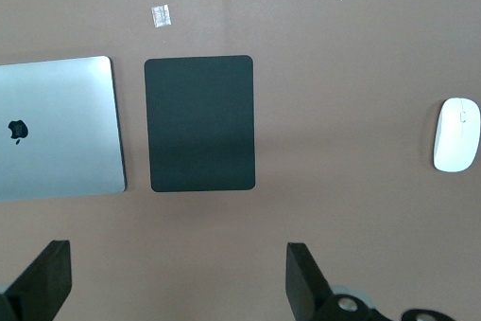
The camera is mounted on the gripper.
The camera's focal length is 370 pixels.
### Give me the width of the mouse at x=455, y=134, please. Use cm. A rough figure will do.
About 6 cm across.

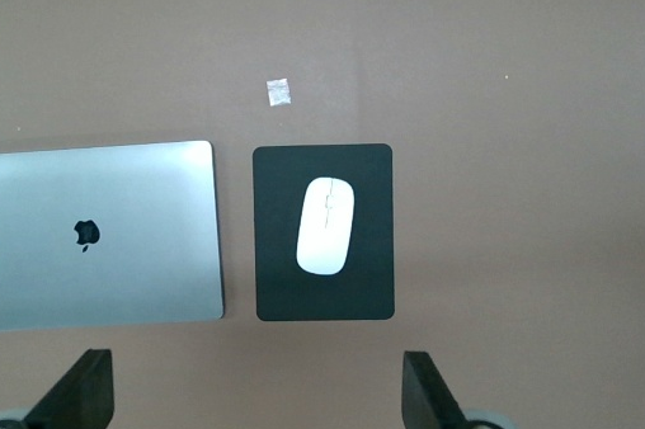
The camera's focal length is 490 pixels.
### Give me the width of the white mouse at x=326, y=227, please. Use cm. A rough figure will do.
About 6 cm across.

